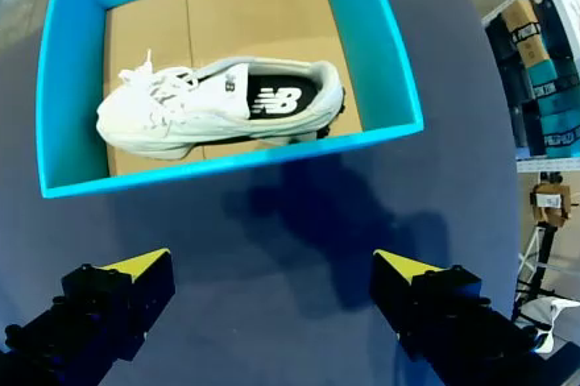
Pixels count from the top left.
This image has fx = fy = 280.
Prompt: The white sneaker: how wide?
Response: The width of the white sneaker is 8.0 cm.

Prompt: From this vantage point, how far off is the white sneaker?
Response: In this image, the depth of the white sneaker is roughly 24.4 cm.

